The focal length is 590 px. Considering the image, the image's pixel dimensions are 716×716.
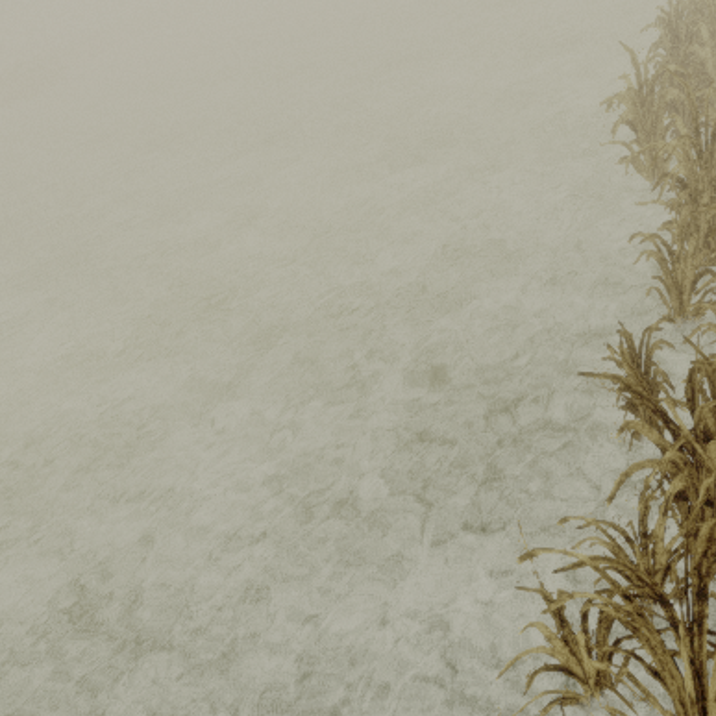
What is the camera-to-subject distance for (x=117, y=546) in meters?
6.12

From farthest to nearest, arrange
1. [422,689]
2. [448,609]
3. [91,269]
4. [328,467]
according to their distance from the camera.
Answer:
1. [91,269]
2. [328,467]
3. [448,609]
4. [422,689]

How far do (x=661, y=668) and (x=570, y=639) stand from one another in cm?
40

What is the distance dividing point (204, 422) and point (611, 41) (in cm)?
1210

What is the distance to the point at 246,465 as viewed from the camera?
625 cm

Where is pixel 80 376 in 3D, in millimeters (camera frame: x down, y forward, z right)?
(204, 9177, -3832)

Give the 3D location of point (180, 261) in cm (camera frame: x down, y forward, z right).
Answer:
(-180, 1129, -313)

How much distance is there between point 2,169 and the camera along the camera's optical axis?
82.7 feet

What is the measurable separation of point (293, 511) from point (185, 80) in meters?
28.5

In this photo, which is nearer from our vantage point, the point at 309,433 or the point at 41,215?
the point at 309,433

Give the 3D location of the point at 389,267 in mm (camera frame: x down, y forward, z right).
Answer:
(-1291, 8218, 481)

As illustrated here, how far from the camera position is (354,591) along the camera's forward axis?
4.64 metres

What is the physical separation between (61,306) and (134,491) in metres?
6.28

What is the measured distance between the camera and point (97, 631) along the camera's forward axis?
5.43 meters

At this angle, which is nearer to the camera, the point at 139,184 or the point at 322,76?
the point at 139,184

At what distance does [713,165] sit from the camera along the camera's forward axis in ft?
15.7

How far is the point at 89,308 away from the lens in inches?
437

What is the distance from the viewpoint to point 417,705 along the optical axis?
3.83 m

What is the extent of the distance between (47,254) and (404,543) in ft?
42.0

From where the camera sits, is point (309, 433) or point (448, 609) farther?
point (309, 433)

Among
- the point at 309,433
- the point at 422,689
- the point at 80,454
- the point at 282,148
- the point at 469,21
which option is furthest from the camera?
the point at 469,21

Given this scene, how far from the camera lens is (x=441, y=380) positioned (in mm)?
6003

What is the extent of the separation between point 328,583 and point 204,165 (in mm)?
13772
